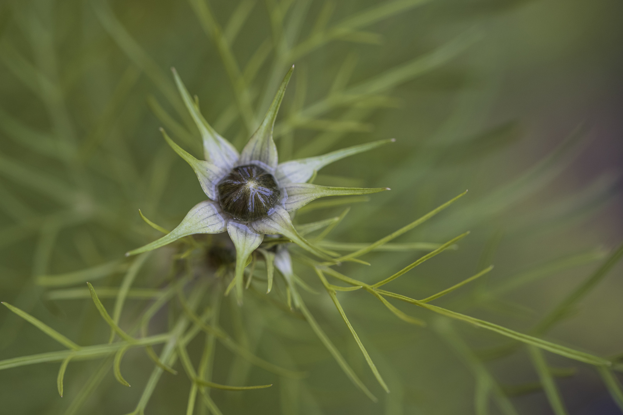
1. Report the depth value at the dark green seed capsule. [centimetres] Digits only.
5.9
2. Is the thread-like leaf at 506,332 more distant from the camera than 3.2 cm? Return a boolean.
True
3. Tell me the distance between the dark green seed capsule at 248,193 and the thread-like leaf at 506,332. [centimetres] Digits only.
3.5
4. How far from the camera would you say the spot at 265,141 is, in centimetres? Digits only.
6.2
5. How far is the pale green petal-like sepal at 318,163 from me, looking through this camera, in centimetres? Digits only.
6.2
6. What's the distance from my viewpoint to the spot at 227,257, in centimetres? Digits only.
6.9
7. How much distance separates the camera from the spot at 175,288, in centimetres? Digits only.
7.6
